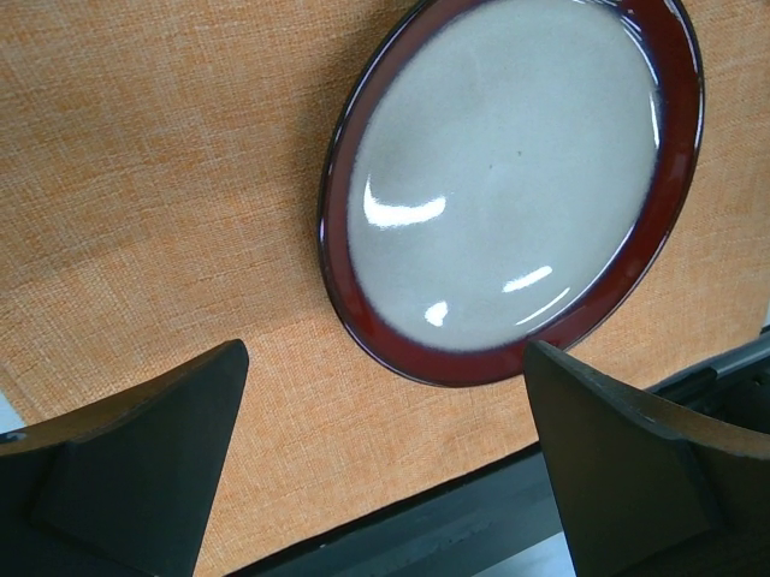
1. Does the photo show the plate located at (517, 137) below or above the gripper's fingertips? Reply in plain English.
The plate located at (517, 137) appears above the gripper's fingertips in the photo.
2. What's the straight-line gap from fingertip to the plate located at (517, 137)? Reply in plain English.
Looks like 12.1 centimetres.
